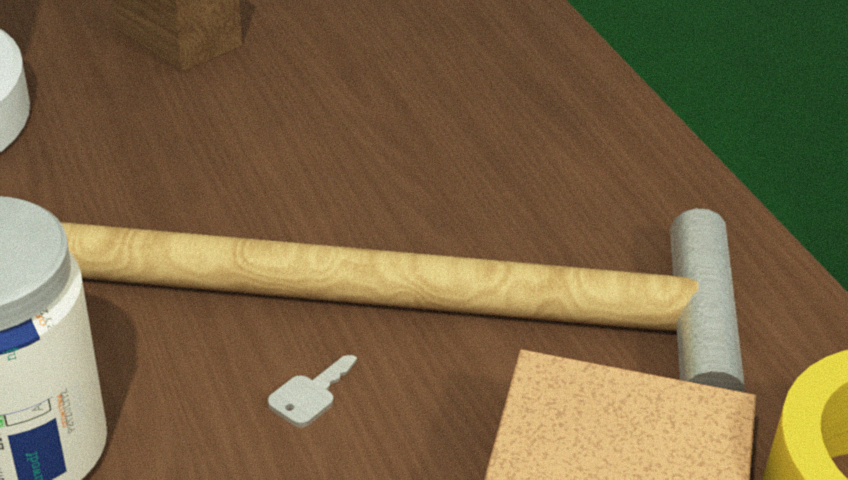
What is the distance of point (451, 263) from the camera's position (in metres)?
0.62

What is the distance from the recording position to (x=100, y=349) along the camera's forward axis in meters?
0.60

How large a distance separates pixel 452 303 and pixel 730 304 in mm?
124

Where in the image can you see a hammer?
[453,283]

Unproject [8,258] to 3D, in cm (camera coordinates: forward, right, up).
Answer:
(48.4, -14.7, -0.7)

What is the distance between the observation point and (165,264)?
0.62 m

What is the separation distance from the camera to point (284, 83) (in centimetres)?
77.2

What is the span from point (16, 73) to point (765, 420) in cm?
41.5

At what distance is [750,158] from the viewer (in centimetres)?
227.5

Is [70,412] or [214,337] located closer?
[70,412]

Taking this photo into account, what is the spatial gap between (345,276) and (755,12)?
2191 millimetres

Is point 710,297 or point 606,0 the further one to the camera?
point 606,0

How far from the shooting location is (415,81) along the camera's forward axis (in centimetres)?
77.8

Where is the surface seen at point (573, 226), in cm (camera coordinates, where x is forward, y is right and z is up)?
(68.2, 7.5, 0.7)

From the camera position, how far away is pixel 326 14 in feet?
2.73

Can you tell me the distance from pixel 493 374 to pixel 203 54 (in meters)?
0.29

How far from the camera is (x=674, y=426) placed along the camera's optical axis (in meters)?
0.54

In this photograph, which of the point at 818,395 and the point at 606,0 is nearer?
the point at 818,395
